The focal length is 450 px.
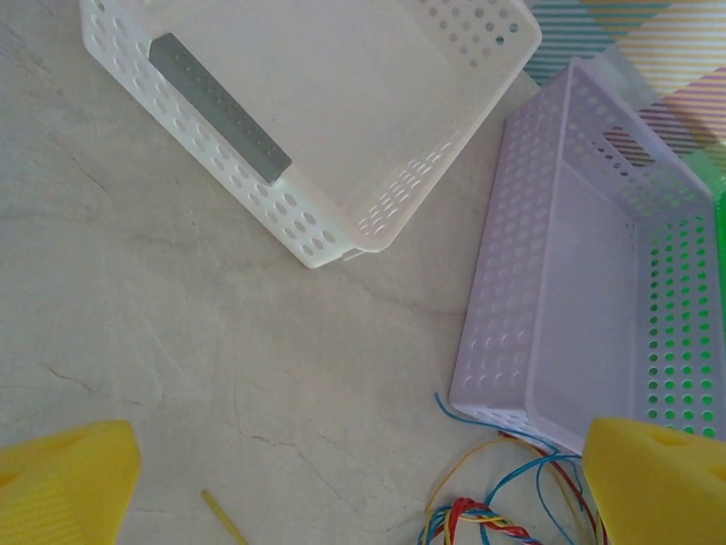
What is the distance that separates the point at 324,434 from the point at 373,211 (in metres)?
0.148

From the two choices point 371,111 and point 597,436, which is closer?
point 597,436

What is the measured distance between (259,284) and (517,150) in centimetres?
26.5

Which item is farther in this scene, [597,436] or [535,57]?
[535,57]

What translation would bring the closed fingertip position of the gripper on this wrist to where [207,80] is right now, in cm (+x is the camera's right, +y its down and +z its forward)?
(-7.0, -12.4, 11.1)

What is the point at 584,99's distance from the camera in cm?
43.5

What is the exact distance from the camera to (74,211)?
23.8 cm

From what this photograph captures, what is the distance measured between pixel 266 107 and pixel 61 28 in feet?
0.407

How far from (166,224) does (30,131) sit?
0.083 metres

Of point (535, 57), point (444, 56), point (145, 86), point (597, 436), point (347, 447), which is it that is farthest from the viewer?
point (535, 57)

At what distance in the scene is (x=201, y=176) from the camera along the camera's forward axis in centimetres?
27.9

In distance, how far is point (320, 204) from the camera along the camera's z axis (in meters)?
0.219

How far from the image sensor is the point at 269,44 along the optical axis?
0.325 m

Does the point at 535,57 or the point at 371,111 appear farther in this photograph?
the point at 535,57

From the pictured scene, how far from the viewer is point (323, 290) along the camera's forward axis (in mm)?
304

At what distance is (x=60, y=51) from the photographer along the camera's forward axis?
0.832 ft

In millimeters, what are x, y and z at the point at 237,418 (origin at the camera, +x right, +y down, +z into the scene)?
(-68, 83, 256)

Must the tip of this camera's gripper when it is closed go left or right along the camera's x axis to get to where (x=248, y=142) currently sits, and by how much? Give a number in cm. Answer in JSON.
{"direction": "left", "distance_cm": 5.1}

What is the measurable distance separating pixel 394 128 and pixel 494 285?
0.152m

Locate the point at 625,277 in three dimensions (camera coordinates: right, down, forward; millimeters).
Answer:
(306, 4, 502)

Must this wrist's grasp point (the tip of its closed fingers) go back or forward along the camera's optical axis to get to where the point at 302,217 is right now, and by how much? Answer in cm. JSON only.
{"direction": "forward", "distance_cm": 15.8}

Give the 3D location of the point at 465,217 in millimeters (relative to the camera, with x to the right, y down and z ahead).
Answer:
(96, -50, 393)

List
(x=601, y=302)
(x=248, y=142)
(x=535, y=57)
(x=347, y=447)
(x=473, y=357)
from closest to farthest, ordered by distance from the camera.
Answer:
(x=248, y=142) < (x=347, y=447) < (x=473, y=357) < (x=601, y=302) < (x=535, y=57)

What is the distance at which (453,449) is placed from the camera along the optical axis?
0.328m

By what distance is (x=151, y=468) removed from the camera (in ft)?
0.747

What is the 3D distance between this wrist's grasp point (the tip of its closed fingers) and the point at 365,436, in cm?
21.4

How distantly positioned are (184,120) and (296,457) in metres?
0.206
